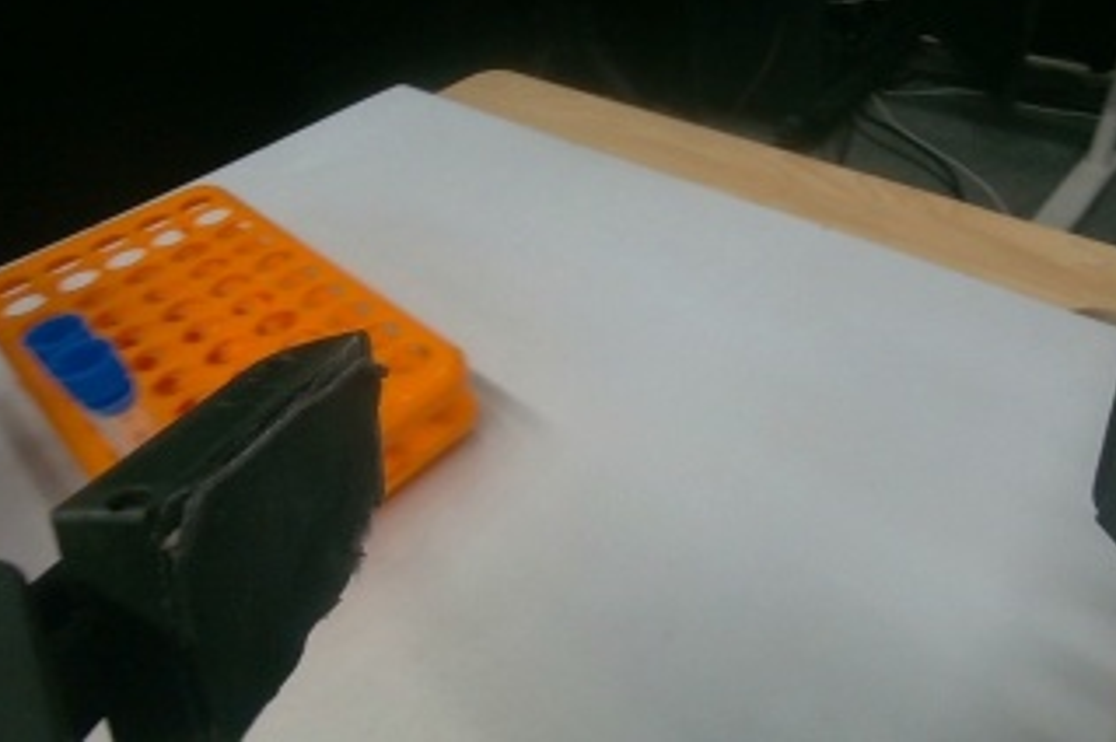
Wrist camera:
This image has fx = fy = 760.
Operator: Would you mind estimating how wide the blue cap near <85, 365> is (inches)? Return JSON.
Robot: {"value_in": 0.8}
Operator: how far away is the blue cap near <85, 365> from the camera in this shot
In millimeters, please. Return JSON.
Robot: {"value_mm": 208}
